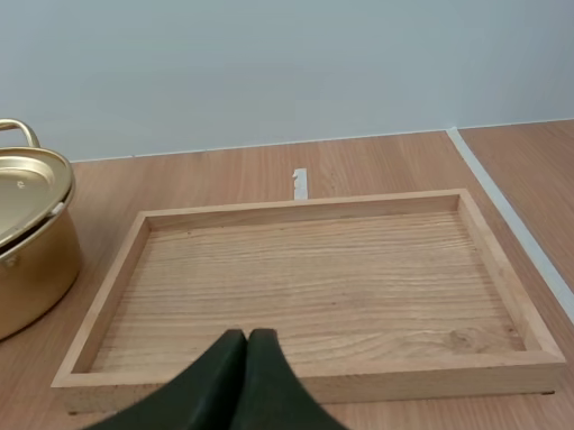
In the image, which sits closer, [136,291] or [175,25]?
[136,291]

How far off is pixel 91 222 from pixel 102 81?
0.149 metres

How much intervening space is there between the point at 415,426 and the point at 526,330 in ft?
0.267

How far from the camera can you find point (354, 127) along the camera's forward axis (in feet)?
1.555

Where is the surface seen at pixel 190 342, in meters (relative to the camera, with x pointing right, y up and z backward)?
(-0.058, -0.077, -0.261)

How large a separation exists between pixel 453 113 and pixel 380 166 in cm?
11.4

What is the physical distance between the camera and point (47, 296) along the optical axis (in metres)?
0.298

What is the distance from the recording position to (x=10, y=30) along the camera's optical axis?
41.4 centimetres

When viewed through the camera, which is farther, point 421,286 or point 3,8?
point 3,8

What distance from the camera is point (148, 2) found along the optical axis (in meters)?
0.397

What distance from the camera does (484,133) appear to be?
18.01 inches

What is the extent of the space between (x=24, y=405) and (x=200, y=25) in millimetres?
336

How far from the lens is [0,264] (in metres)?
0.256

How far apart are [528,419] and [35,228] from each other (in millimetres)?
296

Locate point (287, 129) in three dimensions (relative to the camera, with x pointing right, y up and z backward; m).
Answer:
(0.000, 0.092, -0.476)

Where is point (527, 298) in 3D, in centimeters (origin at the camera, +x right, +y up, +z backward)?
(13.8, -4.8, -24.3)

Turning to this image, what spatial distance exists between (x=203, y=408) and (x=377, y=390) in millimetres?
173

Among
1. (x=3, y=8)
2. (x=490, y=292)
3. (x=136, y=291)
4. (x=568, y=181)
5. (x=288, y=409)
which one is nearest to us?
(x=288, y=409)

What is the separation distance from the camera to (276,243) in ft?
1.083

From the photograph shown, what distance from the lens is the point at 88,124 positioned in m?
0.472

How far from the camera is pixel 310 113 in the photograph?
464 millimetres

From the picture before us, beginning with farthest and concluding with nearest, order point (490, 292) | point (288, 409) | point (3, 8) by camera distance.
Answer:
point (3, 8)
point (490, 292)
point (288, 409)

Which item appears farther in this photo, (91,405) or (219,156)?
(219,156)
